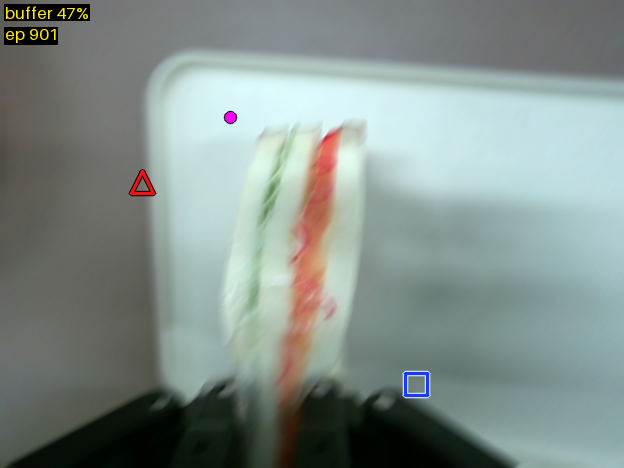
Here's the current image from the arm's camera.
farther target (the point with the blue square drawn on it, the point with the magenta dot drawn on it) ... The point with the blue square drawn on it
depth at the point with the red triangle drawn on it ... 10.7 inches
